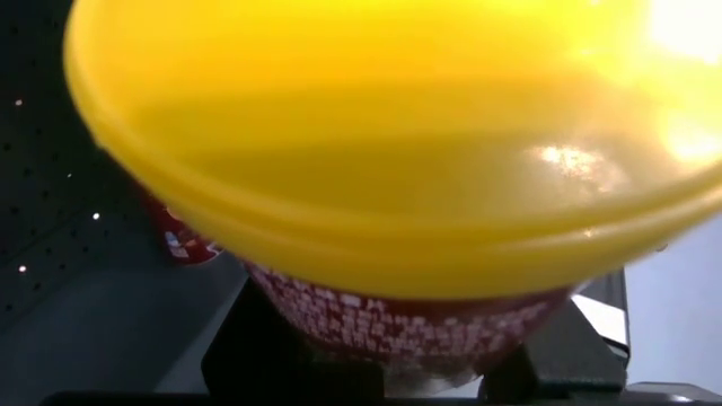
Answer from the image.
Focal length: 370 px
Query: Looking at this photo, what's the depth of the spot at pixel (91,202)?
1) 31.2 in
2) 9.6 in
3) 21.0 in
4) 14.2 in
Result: 4
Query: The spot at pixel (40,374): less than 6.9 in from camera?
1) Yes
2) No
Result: 2
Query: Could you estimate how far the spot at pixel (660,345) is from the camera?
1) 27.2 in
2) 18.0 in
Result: 2
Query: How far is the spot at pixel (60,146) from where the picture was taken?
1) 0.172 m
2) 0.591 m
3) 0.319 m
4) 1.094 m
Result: 3
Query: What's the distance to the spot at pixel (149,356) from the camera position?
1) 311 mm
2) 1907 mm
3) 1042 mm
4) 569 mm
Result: 1
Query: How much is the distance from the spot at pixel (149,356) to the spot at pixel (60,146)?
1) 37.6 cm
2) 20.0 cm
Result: 2
